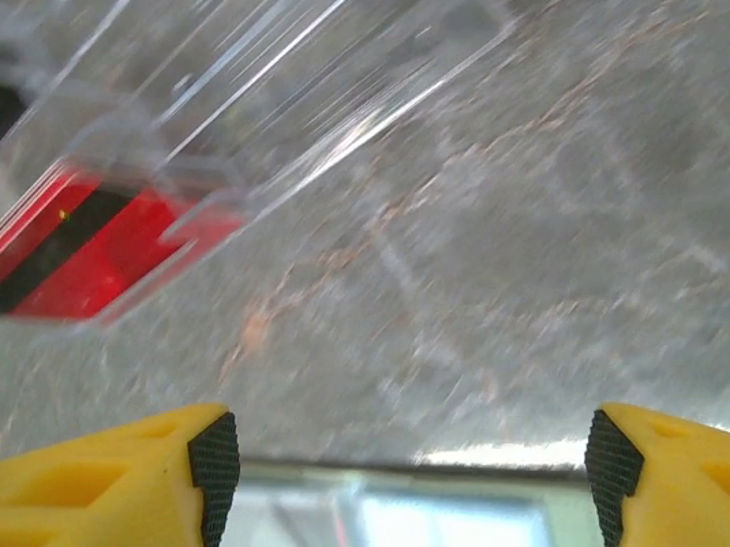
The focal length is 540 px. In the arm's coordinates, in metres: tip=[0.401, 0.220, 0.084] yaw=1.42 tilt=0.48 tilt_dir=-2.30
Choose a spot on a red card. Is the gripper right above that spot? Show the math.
Red card: pixel (90, 251)
Going straight down, the gripper lands at: (502, 306)
Error right in the image ≈ -0.119 m
Error up in the image ≈ 0.013 m
Image right, in the arm's axes = (cos(yaw), sin(yaw)) = (cos(1.42), sin(1.42)) = (0.150, 0.989)
Image up, in the arm's axes = (-sin(yaw), cos(yaw)) = (-0.989, 0.150)
Move = error right × image right + error up × image up = -0.119 × (0.150, 0.989) + 0.013 × (-0.989, 0.150) = (-0.031, -0.116) m
New position = tip + move = (0.401, 0.220) + (-0.031, -0.116) = (0.370, 0.104) m
Distance to move = √((-0.031)² + (-0.116)²) = 0.120 m
Lined up (within 0.02 m)? 0.120 ≥ 0.02, so no
